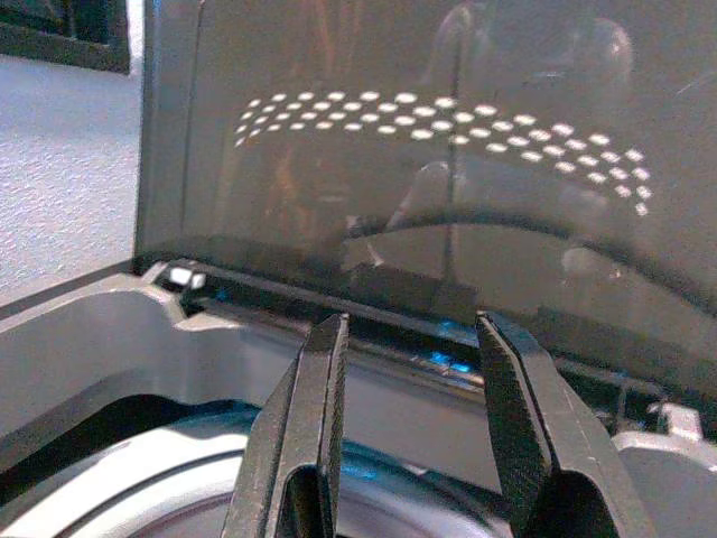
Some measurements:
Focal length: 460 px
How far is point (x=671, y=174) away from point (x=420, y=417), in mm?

My estimate is 204 millimetres.

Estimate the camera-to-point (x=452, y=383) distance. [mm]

282 millimetres from the camera.

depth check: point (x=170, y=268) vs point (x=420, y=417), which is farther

Farther: point (x=170, y=268)

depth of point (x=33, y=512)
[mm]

About 296 millimetres.

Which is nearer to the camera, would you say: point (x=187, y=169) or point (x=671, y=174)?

Point (x=671, y=174) is nearer.

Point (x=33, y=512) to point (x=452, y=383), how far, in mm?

Looks like 289 millimetres.

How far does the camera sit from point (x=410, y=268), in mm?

Point (x=410, y=268) sits about 310 millimetres away.

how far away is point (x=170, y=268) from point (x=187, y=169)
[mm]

About 77 millimetres.

